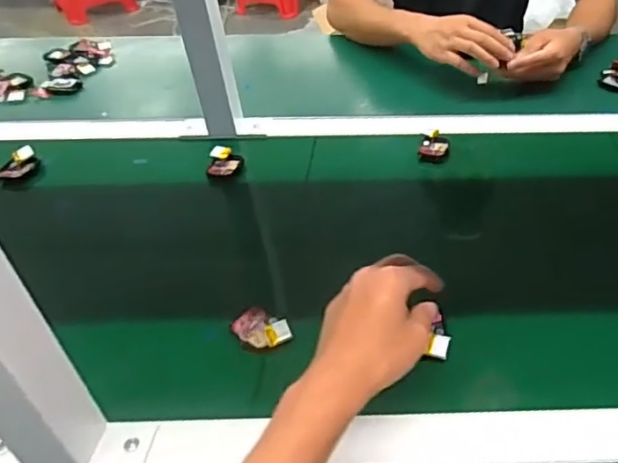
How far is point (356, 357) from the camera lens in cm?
40.2

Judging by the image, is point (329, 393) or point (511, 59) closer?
point (329, 393)

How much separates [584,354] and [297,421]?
0.895 feet

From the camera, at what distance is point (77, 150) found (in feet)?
2.642

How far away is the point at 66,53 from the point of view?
1.016 meters

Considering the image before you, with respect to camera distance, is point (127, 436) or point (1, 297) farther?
point (127, 436)

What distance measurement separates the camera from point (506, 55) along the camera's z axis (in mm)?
738

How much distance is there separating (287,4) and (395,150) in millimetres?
2276

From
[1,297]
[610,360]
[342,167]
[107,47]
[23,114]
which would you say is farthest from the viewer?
[107,47]

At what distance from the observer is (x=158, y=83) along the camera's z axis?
963mm

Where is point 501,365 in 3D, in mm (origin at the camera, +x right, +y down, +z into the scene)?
(171, 117, 491)

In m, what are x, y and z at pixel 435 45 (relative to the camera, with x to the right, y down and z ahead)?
(0.187, -0.276, 0.788)

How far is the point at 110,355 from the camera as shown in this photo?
56.0 centimetres

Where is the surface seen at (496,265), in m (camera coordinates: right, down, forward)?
(0.448, 0.080, 1.300)

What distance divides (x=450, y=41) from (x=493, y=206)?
56.2 cm

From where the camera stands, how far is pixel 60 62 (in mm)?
997

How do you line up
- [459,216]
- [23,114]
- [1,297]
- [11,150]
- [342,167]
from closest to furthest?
[1,297] → [342,167] → [11,150] → [23,114] → [459,216]

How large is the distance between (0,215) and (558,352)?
0.651m

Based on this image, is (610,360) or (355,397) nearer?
(355,397)

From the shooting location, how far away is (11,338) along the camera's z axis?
399mm

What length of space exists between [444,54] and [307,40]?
0.358 m

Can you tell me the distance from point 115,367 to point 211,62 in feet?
1.211

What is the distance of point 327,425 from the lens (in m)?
0.380
